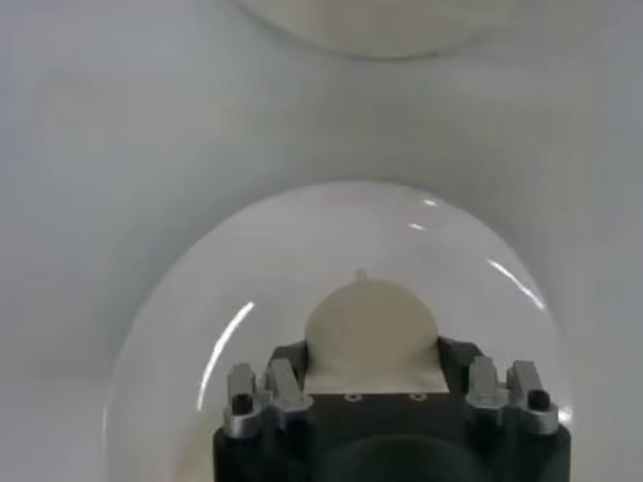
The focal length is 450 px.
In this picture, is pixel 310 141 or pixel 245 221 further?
pixel 310 141

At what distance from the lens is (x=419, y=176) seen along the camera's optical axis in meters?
0.33

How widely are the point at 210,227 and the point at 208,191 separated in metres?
0.02

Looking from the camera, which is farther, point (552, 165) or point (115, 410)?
point (552, 165)

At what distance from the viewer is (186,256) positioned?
281mm

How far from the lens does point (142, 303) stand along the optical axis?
0.29 m

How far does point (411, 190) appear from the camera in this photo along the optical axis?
0.32 meters

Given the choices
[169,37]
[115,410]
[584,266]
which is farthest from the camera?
[584,266]

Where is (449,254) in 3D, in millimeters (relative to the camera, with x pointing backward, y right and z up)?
(-312, 91, -10)

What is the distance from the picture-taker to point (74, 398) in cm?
28.1

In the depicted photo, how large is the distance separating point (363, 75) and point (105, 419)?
0.920 feet

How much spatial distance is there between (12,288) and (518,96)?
372 mm

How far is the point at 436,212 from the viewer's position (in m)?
0.31

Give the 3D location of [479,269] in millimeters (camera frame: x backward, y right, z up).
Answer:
(-312, 113, -20)

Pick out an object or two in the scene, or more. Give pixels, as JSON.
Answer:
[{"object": "baozi", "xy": [372, 324]}]

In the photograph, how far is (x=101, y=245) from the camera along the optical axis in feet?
0.95

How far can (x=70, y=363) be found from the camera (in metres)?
0.28

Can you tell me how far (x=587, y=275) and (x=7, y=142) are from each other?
41.5cm
